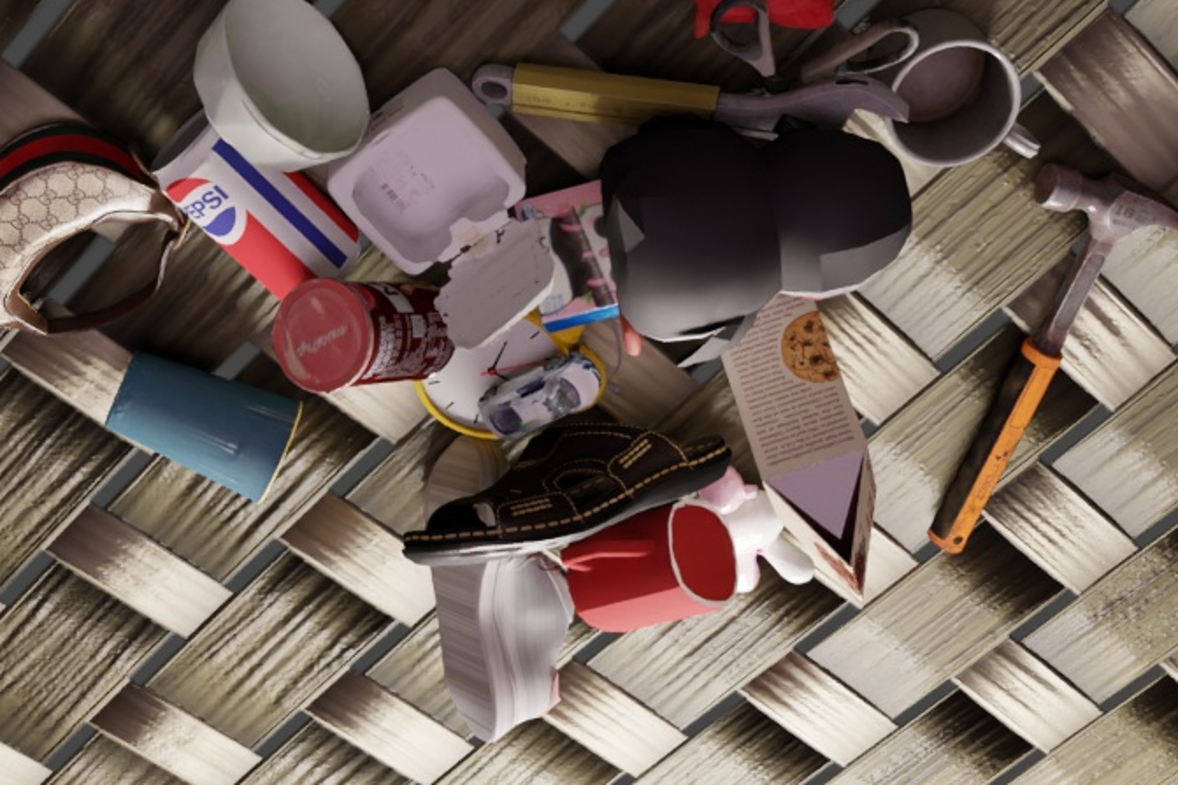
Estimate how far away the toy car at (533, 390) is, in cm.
109.6
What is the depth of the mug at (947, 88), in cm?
102.5
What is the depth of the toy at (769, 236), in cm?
96.3
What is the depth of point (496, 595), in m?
1.16
